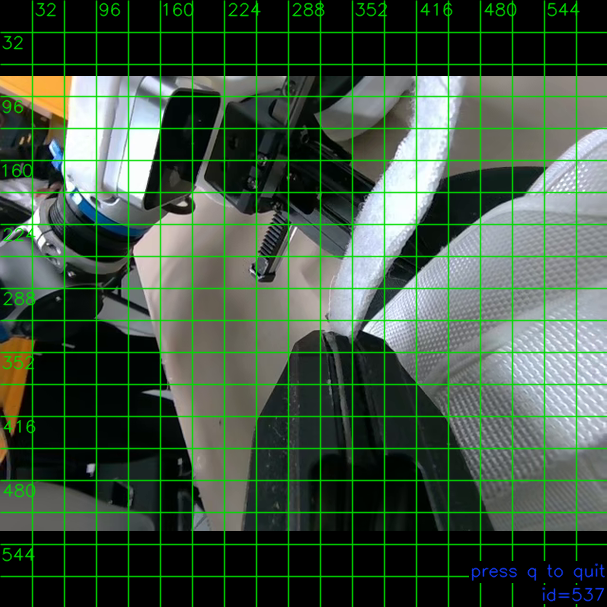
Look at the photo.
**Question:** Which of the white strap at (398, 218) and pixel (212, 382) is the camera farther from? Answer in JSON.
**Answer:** {"result": "pixel (212, 382)"}

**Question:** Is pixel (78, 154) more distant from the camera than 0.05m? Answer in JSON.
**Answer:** {"result": true}

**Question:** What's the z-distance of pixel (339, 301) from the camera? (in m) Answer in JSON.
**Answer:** {"result_m": 0.09}

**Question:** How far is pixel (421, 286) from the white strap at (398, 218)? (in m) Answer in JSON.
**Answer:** {"result_m": 0.03}

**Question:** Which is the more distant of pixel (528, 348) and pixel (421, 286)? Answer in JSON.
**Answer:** {"result": "pixel (421, 286)"}

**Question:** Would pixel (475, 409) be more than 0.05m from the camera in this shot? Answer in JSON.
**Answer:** {"result": true}

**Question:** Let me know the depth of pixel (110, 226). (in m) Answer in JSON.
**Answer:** {"result_m": 0.23}

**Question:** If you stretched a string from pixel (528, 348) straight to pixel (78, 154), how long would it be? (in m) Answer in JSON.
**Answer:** {"result_m": 0.15}

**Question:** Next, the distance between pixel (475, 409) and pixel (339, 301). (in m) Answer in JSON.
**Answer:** {"result_m": 0.04}

